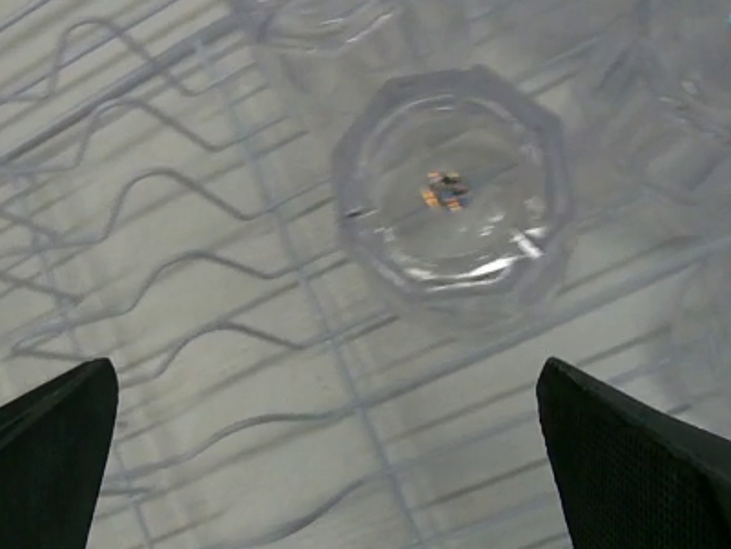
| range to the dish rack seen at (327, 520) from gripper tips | 0.184 metres |
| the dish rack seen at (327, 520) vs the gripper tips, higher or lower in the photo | lower |
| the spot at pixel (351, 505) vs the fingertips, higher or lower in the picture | lower |
